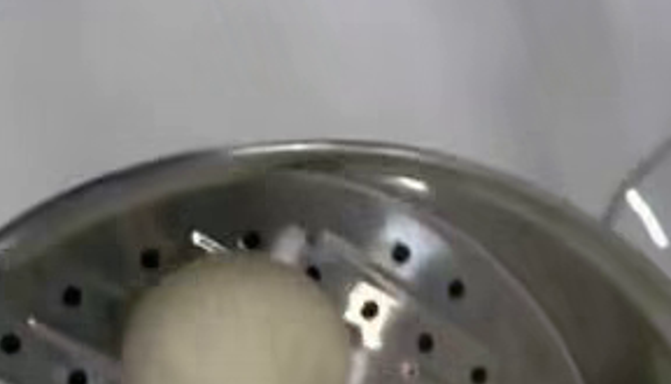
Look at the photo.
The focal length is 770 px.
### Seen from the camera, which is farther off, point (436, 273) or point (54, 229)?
Point (436, 273).

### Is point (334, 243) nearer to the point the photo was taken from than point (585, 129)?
Yes.

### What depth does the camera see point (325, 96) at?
Approx. 42.7 centimetres.

